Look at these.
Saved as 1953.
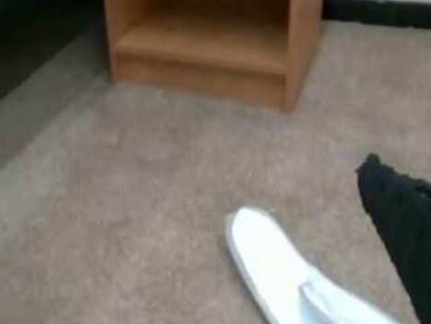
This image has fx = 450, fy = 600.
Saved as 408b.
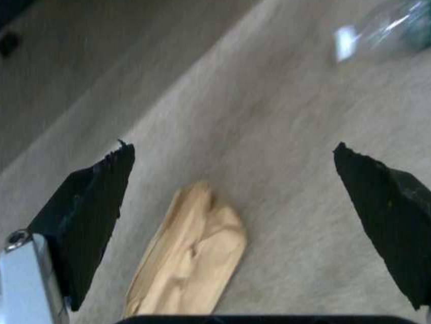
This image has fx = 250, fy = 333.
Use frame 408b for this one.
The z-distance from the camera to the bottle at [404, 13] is 30.3 cm.
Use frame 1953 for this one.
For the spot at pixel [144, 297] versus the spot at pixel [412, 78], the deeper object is the spot at pixel [412, 78].
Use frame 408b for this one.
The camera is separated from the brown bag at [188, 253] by 26.9 cm.
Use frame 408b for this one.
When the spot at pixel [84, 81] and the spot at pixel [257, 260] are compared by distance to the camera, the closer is the spot at pixel [257, 260].
